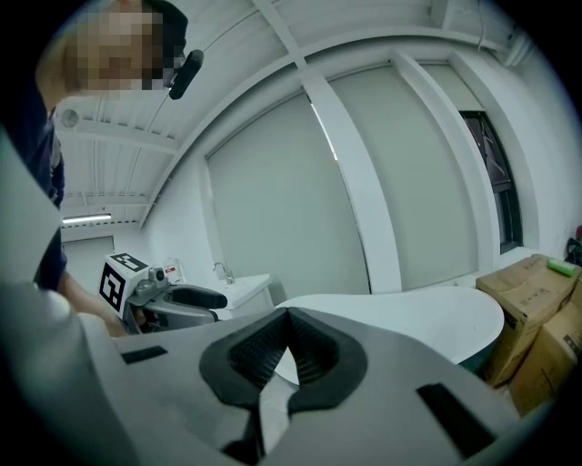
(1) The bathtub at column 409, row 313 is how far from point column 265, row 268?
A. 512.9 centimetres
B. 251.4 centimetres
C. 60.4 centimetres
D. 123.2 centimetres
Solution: D
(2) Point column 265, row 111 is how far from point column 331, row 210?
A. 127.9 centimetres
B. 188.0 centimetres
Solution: A
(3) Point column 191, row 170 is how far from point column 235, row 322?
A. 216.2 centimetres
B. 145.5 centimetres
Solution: A
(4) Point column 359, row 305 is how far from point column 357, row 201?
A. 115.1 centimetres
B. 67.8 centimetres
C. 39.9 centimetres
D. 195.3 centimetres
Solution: B
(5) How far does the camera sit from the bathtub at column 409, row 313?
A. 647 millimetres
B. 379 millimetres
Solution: A
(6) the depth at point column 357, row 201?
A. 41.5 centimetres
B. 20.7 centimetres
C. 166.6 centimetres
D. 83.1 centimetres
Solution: D
